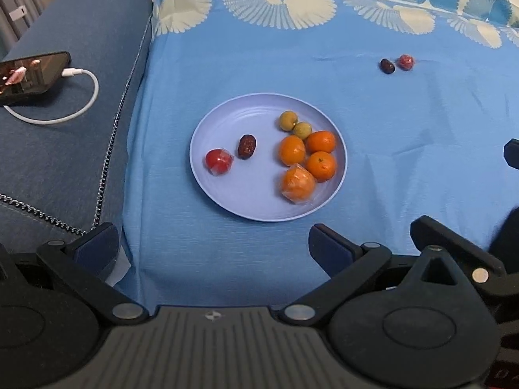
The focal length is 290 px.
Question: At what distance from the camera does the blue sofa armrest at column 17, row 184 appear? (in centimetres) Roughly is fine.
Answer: 22 cm

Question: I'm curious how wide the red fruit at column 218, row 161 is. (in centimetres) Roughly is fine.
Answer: 3 cm

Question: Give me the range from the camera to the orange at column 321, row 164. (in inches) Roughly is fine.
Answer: 13 in

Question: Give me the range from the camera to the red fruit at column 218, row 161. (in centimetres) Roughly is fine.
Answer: 36 cm

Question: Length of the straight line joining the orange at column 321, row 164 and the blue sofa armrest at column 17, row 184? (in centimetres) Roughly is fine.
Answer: 33 cm

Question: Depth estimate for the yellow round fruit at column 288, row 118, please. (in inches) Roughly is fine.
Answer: 16 in

